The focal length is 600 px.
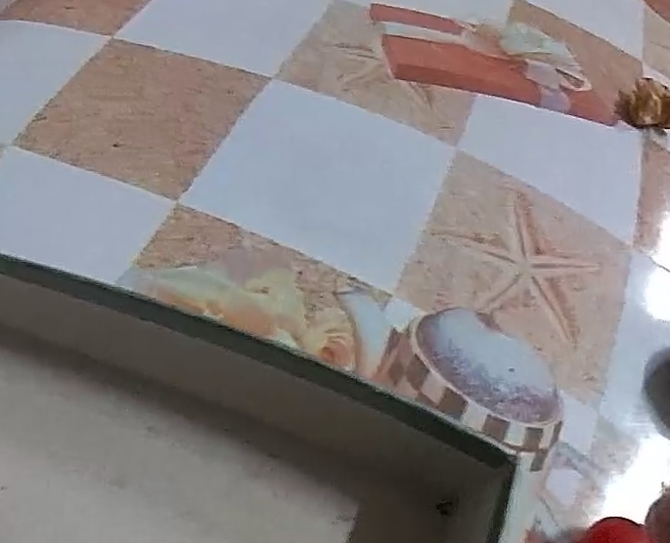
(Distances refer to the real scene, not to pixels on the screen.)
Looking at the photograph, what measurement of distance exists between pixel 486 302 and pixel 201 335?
0.281 feet

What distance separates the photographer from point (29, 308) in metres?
0.127

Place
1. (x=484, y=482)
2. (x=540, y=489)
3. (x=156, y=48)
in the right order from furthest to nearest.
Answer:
(x=156, y=48)
(x=540, y=489)
(x=484, y=482)

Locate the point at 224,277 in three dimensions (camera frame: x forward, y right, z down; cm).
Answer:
(15.9, -2.9, 0.2)

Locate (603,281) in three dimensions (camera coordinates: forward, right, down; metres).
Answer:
(0.177, 0.085, -0.002)

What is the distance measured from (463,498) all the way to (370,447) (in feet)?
0.078

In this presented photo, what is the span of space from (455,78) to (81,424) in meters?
0.176

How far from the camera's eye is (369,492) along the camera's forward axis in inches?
5.15

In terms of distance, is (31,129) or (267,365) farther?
(31,129)

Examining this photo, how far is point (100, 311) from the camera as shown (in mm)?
118

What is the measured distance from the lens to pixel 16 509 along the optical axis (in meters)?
0.115

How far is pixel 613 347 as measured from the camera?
0.541ft

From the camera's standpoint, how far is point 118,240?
16.2 centimetres

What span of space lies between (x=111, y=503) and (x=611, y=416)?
0.134 metres

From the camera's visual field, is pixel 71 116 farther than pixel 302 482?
Yes

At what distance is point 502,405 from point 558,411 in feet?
0.057

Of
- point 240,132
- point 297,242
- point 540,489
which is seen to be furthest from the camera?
point 240,132

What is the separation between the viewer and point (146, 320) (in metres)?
0.115

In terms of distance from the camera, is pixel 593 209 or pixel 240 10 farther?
pixel 240 10

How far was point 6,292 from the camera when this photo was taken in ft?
0.407

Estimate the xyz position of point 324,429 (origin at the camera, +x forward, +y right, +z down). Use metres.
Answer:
(0.127, -0.002, 0.034)

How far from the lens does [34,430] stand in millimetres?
126

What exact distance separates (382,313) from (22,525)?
10.5 cm
